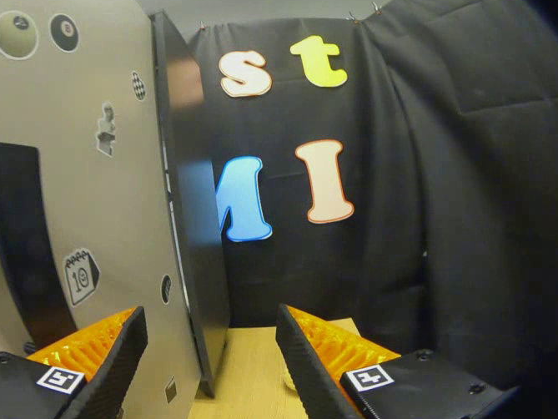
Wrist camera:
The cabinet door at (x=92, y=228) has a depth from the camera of 16.6 centimetres.
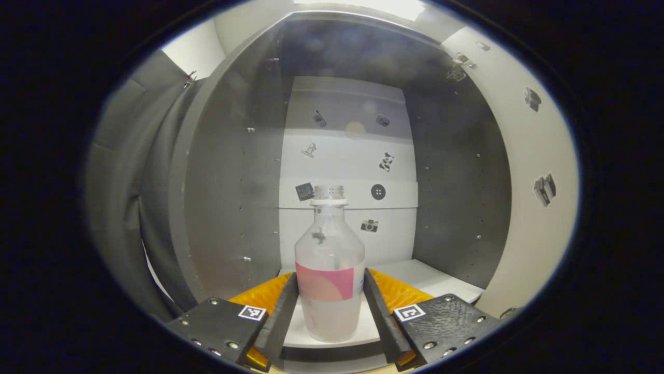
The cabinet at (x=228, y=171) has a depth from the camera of 14.2 centimetres.
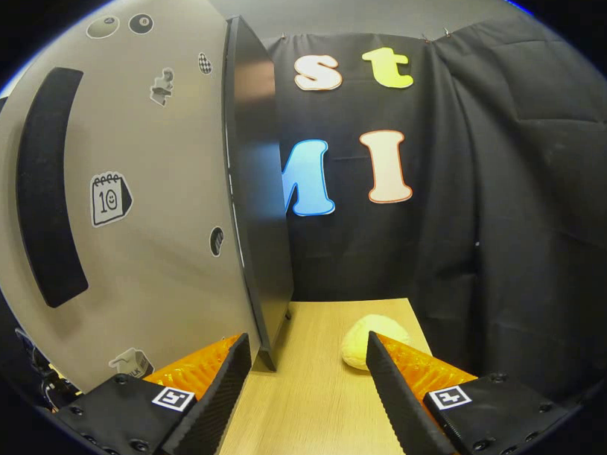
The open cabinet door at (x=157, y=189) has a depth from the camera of 19.5 centimetres.
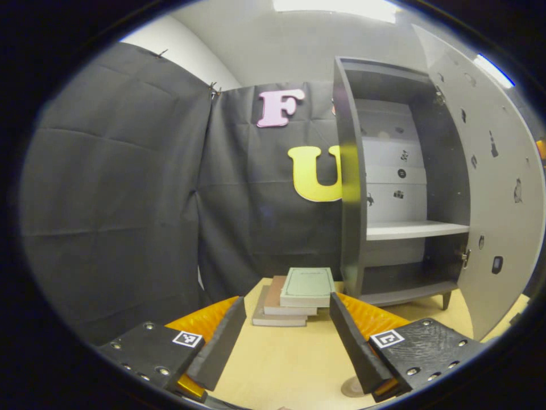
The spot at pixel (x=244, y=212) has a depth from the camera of 102.5 centimetres.
